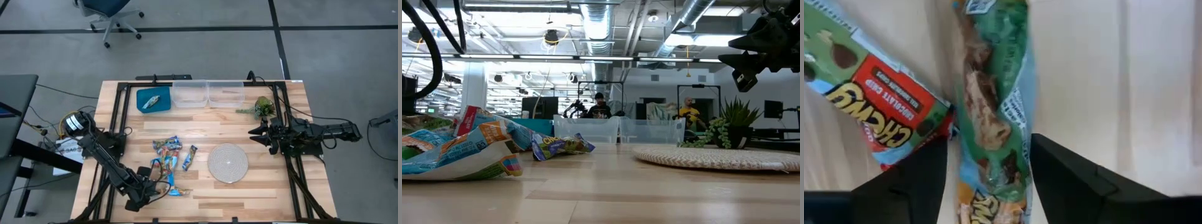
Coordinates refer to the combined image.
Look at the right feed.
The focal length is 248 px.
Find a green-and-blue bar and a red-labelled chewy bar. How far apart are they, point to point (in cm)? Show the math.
Green-and-blue bar: at (993, 116), depth: about 8.9 cm
Red-labelled chewy bar: at (866, 89), depth: about 9.2 cm
Difference across the image: about 4.8 cm
Depth difference = 9.2 - 8.9 = 0.3 cm
Straight-line distance = sqrt(difference across the image^2 + depth difference^2) = sqrt(4.8^2 + 0.3^2) = 4.8 cm
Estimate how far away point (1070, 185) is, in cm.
7.2
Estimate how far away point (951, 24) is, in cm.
10.1
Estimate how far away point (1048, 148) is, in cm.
8.8
